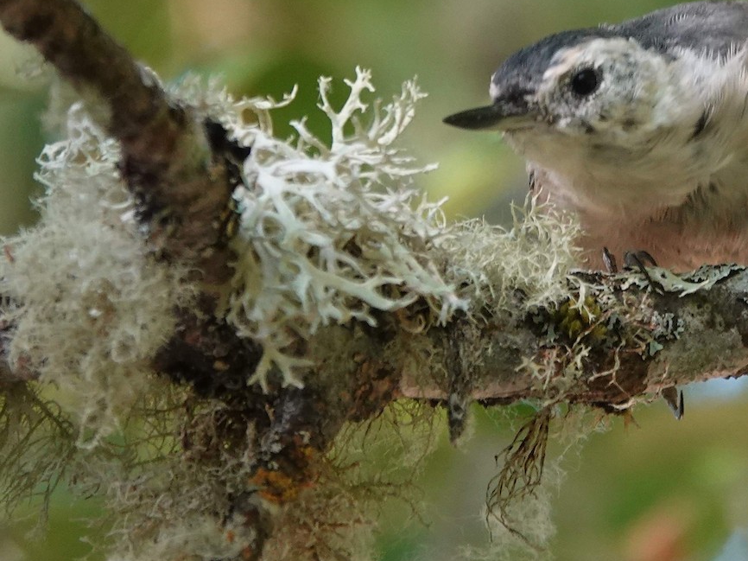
[request] distance camera the fruticose lichen located at x=332, y=225
Give it in cm. Answer in JSON.
[reply] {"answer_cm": 18.2}
[request] In terms of distance to the camera, which is greater: pixel x=392, y=54 or pixel x=510, y=110? Answer in JSON.
[reply] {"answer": "pixel x=392, y=54"}
[request] quick q: pixel x=117, y=484 farther from cam than the white-breasted nuthatch located at x=680, y=134? Answer in JSON.
[reply] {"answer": false}
[request] Please tell me the depth of pixel x=537, y=70 as seen from the camera. Give it in cm. Answer in JSON.
[reply] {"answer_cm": 23.5}
